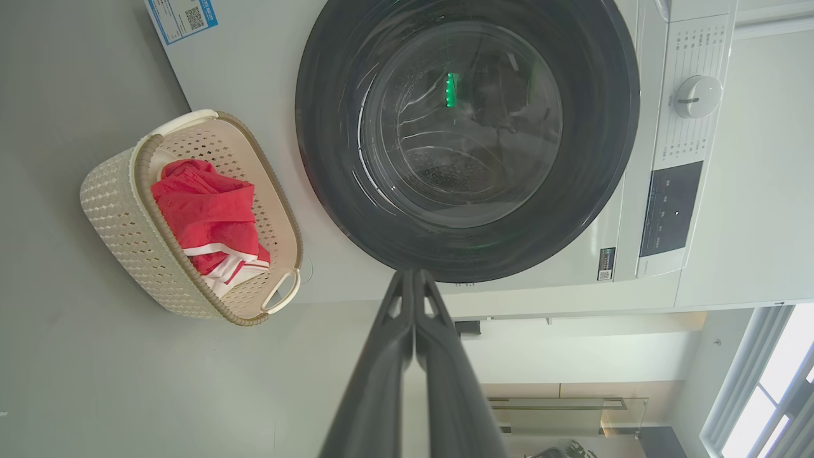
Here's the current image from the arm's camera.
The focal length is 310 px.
Can I get the width of the round dial?
Options: 62 mm | 133 mm
Answer: 62 mm
